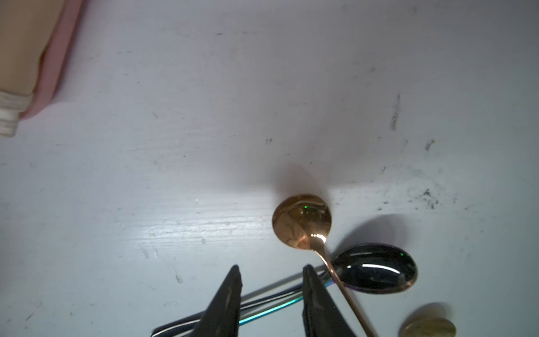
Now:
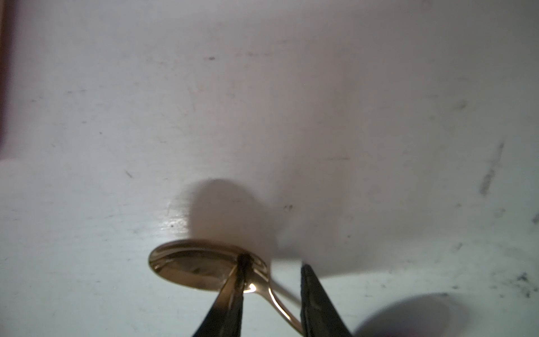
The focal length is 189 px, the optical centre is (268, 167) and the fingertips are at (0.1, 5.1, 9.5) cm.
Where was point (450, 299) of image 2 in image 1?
[384, 212]
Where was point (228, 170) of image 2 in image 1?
[228, 112]
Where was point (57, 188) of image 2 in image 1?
[97, 125]
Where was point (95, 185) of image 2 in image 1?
[129, 123]
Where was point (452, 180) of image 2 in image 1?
[373, 120]
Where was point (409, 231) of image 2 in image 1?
[351, 158]
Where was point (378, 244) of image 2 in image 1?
[331, 169]
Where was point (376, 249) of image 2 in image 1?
[331, 173]
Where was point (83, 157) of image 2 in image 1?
[122, 101]
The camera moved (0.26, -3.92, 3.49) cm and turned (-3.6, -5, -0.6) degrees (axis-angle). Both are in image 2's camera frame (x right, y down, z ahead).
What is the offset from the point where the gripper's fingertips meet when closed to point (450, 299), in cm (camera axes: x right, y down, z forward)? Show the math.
In image 1: (384, 212)
Lens distortion: small
Without the rotation = (384, 212) rotated by (3.6, 5, 0.6) degrees = (406, 203)
Parallax in y = 203 - 299 = -96 px
Pixels from centre = 203 - 167 = 36 px
Depth = (focal length × move down - pixels from centre × move ahead) / parallax = (189 × (-3.92) - 36 × 3.49) / (-96) = (-740.88 - 125.64) / (-96) = -866.52 / (-96) = 9.0 cm
Right of the camera ≈ 8.7 cm
Down from the camera ≈ 5.9 cm
Offset = (right, down, depth) - fingertips = (8.7, 5.9, 9.0) - (0.1, 5.1, 9.5) = (8.6, 0.8, -0.5) cm
Is that point where the fingertips would close? no
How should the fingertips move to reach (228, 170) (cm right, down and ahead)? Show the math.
In image 1: (228, 112)
Lens distortion: small, but non-square pixels can throw off triangulation
Estimated depth ≈ 7.8 cm
Right of the camera = (x - centre x) × depth / focal length = (228 - 268) × 7.8 / 189 = -1.7 cm
Down from the camera = (y - centre y) × depth / focal length = (170 - 167) × 7.8 / 189 = 0.1 cm
Offset = (right, down, depth) - fingertips = (-1.7, 0.1, 7.8) - (0.1, 5.1, 9.5) = (-1.8, -5.0, -1.7) cm
Is that point where the fingertips would close? no
